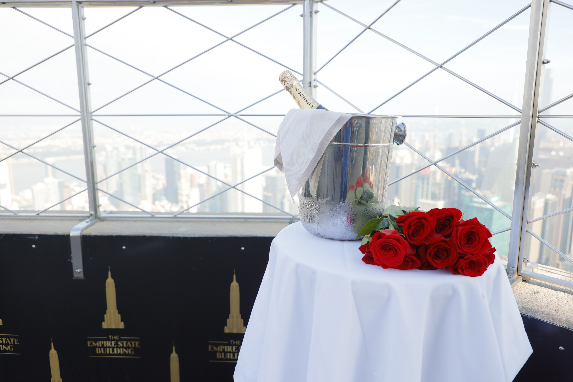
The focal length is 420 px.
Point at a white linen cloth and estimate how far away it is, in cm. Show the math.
Location: (305, 142)
Endpoints: (286, 185), (323, 110)
Size in the image = √((323 − 286)² + (185 − 110)²) = 84 px
Actual size ≈ 14.2 cm
Distance from the camera = focal length × actual size / size in the image = 420 × 14.2 / 84 = 71.0 cm
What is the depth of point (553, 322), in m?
0.920
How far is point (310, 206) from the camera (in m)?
0.746
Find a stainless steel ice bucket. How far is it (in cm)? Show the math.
Location: (351, 177)
Endpoints: (318, 235), (385, 116)
Size in the image = √((385 − 318)² + (235 − 116)²) = 137 px
Actual size ≈ 23.3 cm
Distance from the camera = focal length × actual size / size in the image = 420 × 23.3 / 137 = 71.4 cm
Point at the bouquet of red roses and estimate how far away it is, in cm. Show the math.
Location: (427, 241)
Endpoints: (357, 235), (495, 249)
Size in the image = √((495 − 357)² + (249 − 235)²) = 139 px
Actual size ≈ 20.8 cm
Distance from the camera = focal length × actual size / size in the image = 420 × 20.8 / 139 = 62.8 cm
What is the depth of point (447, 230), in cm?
63.7
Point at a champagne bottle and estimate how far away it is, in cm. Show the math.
Location: (298, 91)
Endpoints: (281, 73), (322, 109)
Size in the image = √((322 − 281)² + (109 − 73)²) = 55 px
Actual size ≈ 10.4 cm
Distance from the camera = focal length × actual size / size in the image = 420 × 10.4 / 55 = 79.4 cm
